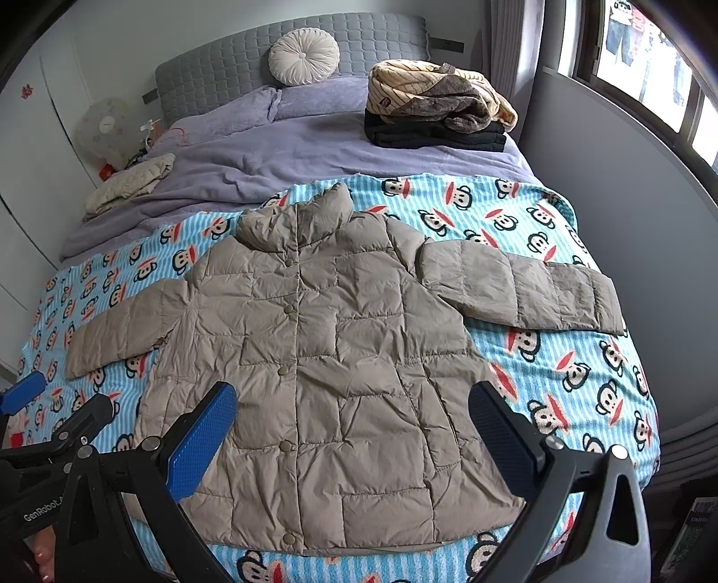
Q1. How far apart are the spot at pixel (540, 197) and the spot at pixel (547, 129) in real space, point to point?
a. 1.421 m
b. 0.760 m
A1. b. 0.760 m

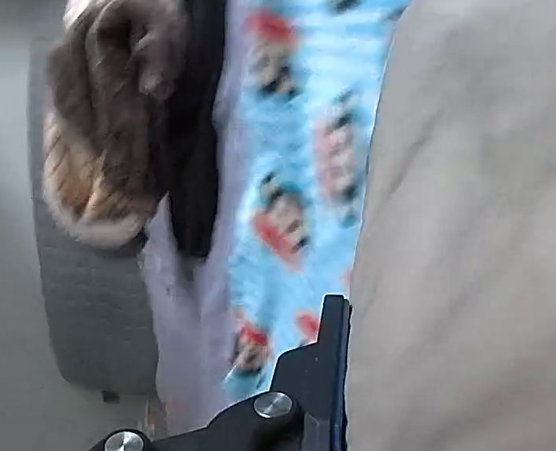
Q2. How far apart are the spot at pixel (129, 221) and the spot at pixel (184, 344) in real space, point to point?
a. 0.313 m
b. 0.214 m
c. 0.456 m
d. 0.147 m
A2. c. 0.456 m

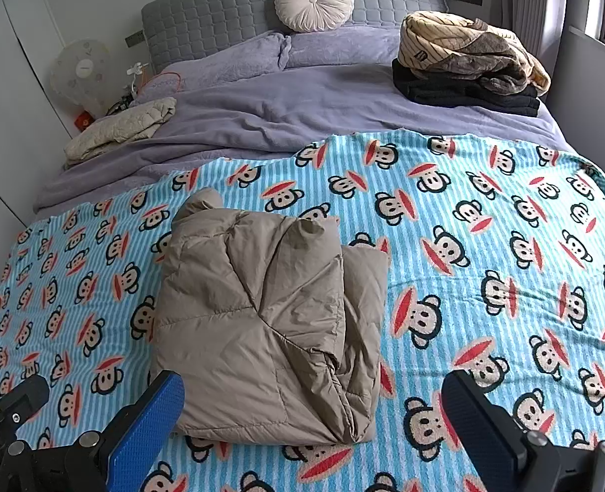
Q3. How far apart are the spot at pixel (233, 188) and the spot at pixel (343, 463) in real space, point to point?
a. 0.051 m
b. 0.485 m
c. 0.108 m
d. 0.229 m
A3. b. 0.485 m

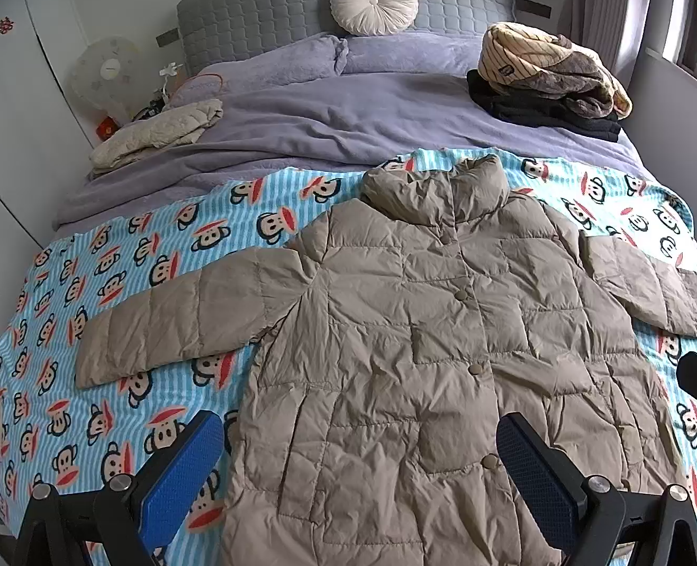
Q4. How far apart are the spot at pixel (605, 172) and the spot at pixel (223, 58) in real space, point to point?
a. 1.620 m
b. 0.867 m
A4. a. 1.620 m

